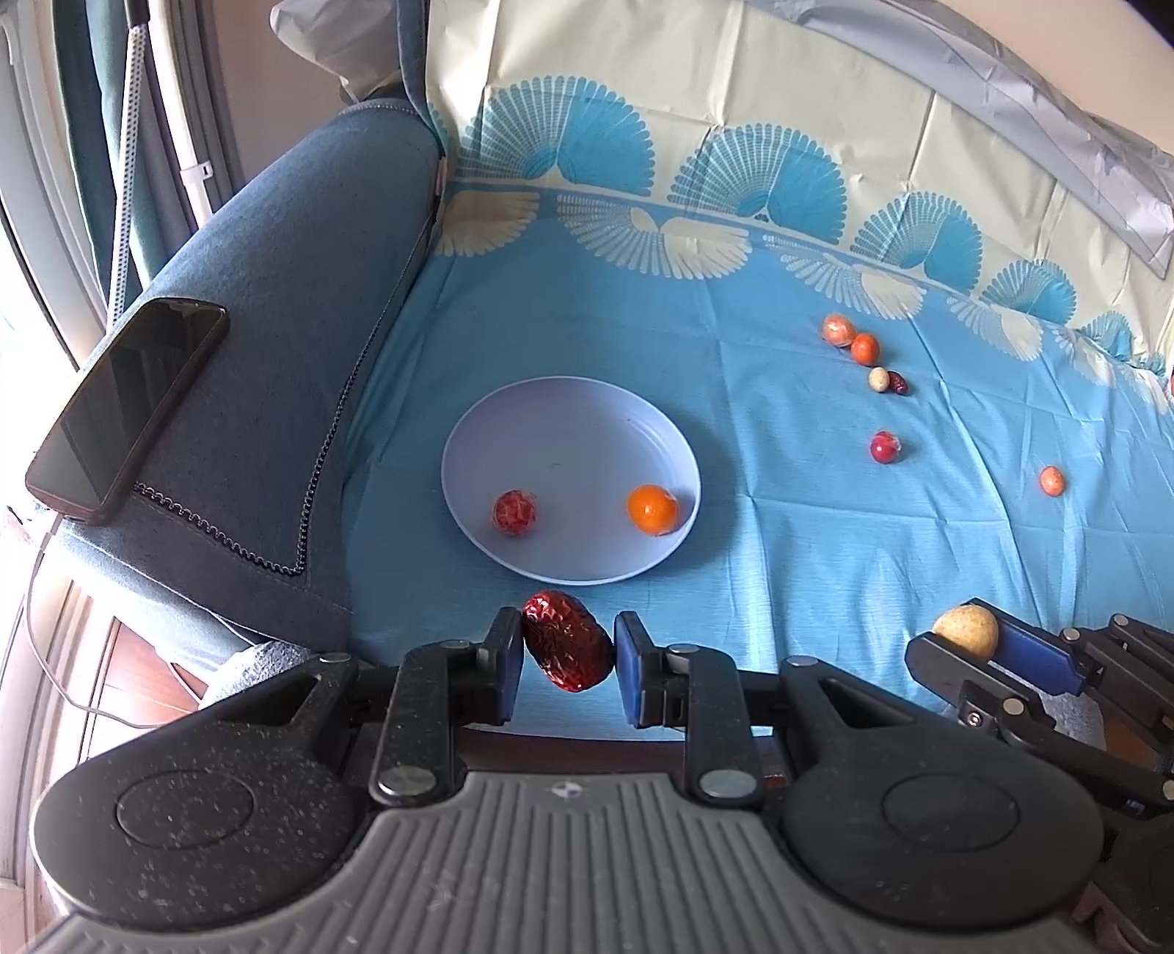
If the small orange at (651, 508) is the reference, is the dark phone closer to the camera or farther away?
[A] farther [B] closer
[B]
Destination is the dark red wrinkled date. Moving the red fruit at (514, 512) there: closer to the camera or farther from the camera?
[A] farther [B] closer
[B]
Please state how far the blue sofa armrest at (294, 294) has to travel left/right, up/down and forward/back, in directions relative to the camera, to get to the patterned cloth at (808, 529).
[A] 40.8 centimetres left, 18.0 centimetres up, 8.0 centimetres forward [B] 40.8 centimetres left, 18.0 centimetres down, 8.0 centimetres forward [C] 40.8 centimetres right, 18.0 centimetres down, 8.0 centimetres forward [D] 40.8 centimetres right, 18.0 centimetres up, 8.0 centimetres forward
[C]
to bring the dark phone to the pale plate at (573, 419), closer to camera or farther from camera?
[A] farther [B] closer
[A]
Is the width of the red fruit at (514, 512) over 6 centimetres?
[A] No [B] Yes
[A]
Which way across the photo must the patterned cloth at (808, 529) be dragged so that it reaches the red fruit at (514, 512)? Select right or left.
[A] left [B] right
[A]
